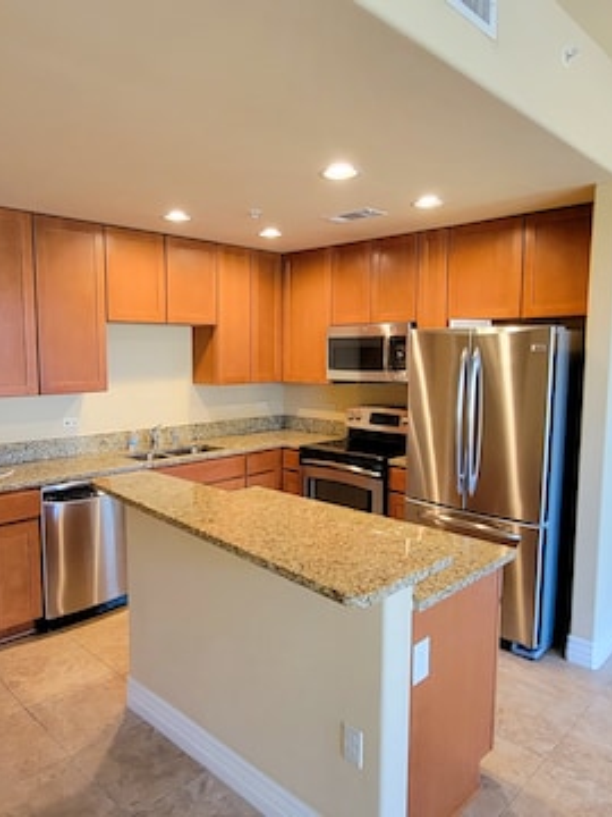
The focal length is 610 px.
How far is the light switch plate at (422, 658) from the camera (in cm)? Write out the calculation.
Edges: (422, 639), (420, 683)
Physical size: about 13.2 cm
Size in pixels = sqrt((422 - 420)^2 + (683 - 639)^2) = 44 px
Depth = focal length * physical size / size in pixels = 610 * 13.2 / 44 = 183.0 cm
